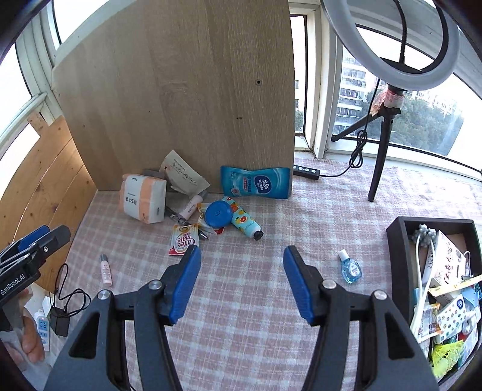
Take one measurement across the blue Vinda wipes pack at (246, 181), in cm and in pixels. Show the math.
Real size: about 12.4 cm
Endpoints: (221, 181), (289, 183)
Size in the image = sqrt((289 - 221)^2 + (183 - 181)^2) = 68 px
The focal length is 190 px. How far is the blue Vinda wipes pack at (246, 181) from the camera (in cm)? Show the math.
Depth = focal length * real size / size in the image = 190 * 12.4 / 68 = 34.6 cm
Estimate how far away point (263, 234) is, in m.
0.30
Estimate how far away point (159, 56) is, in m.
0.20
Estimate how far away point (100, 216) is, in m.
0.39
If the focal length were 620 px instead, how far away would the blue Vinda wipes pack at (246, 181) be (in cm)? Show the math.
Depth = focal length * real size / size in the image = 620 * 12.4 / 68 = 113.1 cm
